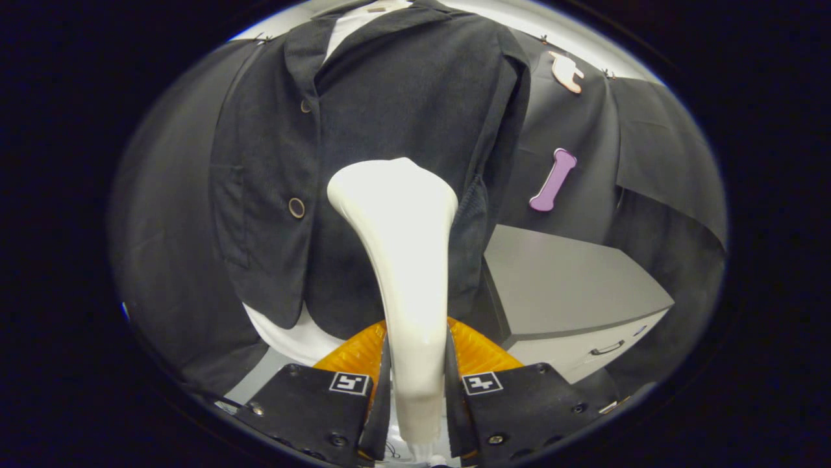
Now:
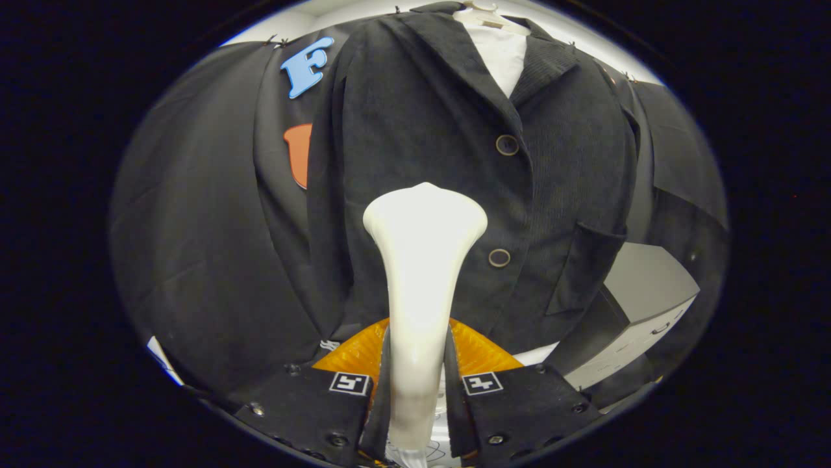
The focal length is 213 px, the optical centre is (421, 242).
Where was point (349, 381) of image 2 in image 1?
on the gripper
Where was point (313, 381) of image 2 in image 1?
on the gripper
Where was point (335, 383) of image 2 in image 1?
on the gripper
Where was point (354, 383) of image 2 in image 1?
on the gripper
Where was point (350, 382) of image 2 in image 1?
on the gripper
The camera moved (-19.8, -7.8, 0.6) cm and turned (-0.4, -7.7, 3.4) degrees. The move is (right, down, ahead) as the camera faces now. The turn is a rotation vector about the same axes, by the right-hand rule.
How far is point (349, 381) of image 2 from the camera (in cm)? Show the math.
In image 1: it moves with the camera, so can't triangulate
Estimated depth ≈ 6.4 cm
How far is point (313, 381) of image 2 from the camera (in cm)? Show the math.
In image 1: it moves with the camera, so can't triangulate
Estimated depth ≈ 5.9 cm
